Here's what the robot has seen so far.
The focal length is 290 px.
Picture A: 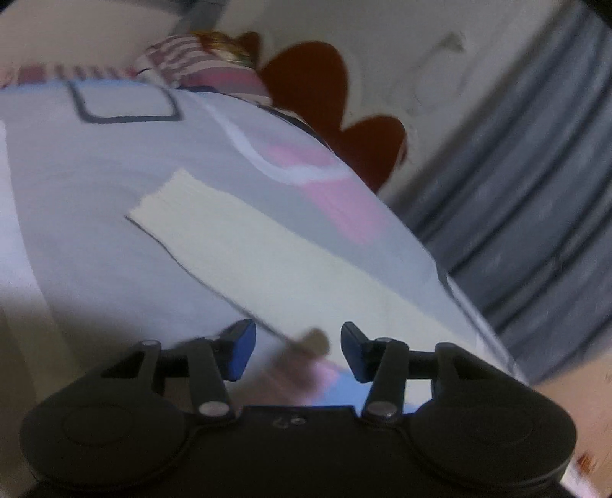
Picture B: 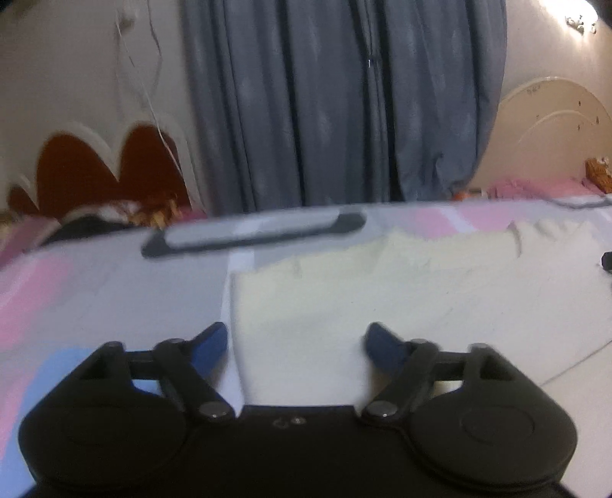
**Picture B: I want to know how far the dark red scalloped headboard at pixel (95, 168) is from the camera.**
40.9 in

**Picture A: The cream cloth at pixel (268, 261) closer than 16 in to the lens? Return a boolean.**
True

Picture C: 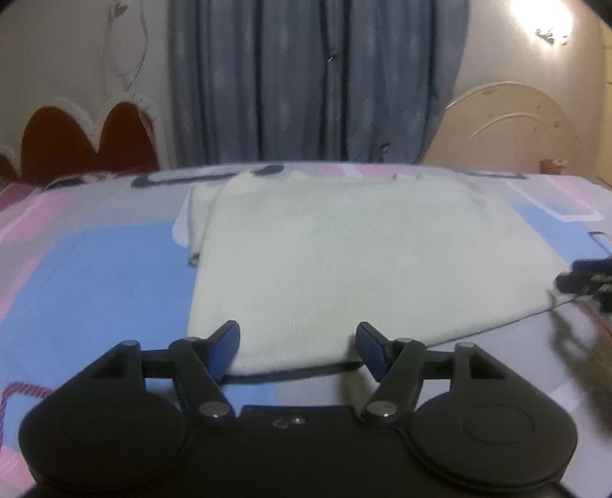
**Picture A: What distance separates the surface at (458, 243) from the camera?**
43.3 in

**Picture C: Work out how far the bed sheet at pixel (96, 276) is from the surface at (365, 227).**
9.6 in

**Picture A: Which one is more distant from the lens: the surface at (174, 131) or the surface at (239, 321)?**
The surface at (174, 131)

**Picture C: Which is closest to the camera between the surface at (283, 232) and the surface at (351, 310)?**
The surface at (351, 310)

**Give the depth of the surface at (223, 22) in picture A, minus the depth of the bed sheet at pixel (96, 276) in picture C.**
40.6 in

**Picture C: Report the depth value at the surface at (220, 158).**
46.3 in

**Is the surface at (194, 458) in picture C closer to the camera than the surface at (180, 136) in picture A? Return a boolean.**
True

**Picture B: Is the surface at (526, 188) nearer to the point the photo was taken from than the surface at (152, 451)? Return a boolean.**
False

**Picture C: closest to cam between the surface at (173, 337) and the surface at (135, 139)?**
The surface at (173, 337)

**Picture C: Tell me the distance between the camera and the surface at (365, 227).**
9.6 in

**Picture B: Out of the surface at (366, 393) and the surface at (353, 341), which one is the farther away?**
The surface at (353, 341)

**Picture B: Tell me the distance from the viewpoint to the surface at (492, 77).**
32.0 in

